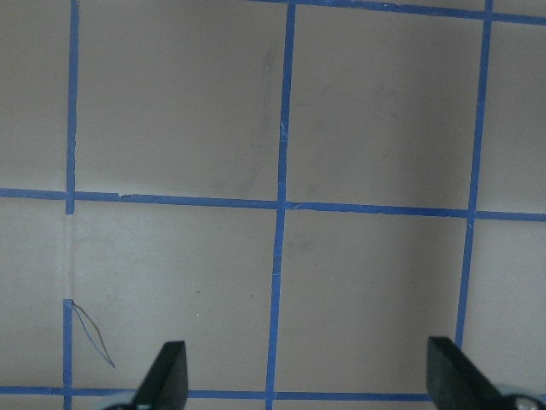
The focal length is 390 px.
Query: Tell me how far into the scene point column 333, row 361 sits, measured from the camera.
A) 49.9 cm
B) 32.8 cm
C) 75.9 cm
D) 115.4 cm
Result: A)
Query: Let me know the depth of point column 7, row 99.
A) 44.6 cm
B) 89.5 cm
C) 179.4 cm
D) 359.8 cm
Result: A)
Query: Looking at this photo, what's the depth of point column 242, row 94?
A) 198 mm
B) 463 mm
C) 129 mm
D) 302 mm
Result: B)
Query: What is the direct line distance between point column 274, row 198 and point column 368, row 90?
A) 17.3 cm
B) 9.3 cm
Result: A)
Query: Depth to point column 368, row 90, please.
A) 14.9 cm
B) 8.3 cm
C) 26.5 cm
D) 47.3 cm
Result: D)
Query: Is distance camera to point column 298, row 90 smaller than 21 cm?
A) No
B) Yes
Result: A)
